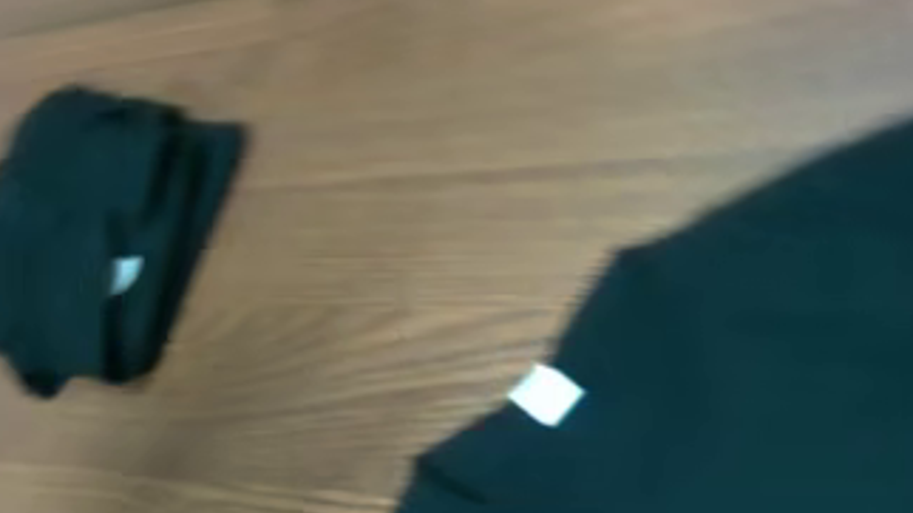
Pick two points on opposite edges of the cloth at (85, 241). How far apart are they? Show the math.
True size ~ 22.5 cm
Endpoints: (26, 386), (144, 100)
Size in the image = sqrt((144 - 26)**2 + (386 - 100)**2) = 309 px
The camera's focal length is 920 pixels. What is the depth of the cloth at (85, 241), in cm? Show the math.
Depth = focal length * true size / size in the image = 920 * 22.5 / 309 = 67.0 cm
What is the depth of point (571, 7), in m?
0.586
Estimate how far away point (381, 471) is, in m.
0.562
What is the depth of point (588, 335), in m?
0.526
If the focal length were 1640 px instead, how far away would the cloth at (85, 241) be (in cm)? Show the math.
Depth = focal length * true size / size in the image = 1640 * 22.5 / 309 = 119.4 cm
